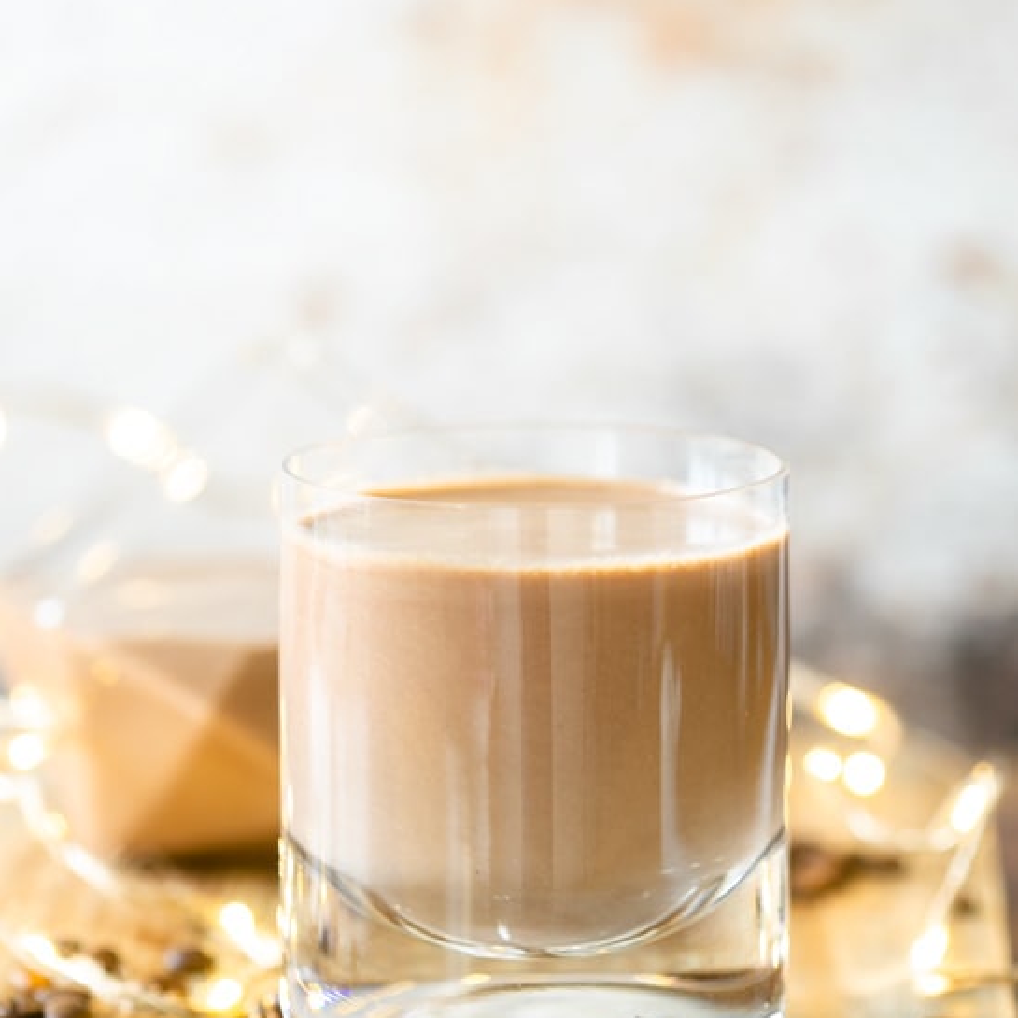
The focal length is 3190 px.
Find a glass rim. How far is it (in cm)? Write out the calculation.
Position in the image: (531, 432)
Edge pixels: (281, 466), (777, 454)
Span in pixels = √((777 − 281)² + (466 − 454)²) = 496 px
True span ≈ 7.9 cm
Distance = focal length × true span / span in pixels = 3190 × 7.9 / 496 = 50.8 cm
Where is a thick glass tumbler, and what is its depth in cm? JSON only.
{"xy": [533, 768], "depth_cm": 46.3}
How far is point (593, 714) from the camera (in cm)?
46.3
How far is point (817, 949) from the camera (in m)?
0.544
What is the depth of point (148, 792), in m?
0.592
